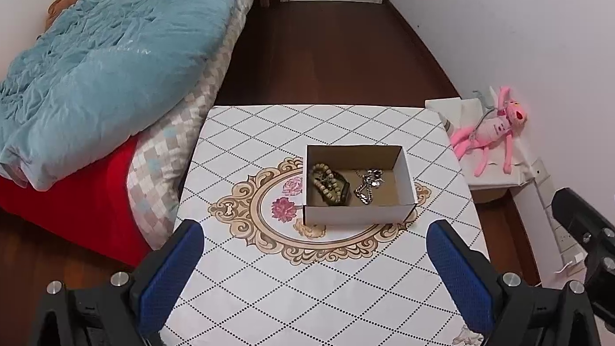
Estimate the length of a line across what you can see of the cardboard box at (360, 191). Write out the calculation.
Actual size ~ 13.8 cm
Edge pixels: (360, 145), (360, 225)
Size in pixels = 225 - 145 = 80 px
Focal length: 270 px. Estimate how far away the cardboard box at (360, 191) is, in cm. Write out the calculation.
Depth = focal length * actual size / size in pixels = 270 * 13.8 / 80 = 46.6 cm
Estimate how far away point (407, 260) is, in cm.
39.9
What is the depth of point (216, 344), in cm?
29.9
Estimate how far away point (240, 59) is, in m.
1.551
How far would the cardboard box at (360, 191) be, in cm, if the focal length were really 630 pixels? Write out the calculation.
Depth = focal length * actual size / size in pixels = 630 * 13.8 / 80 = 108.7 cm
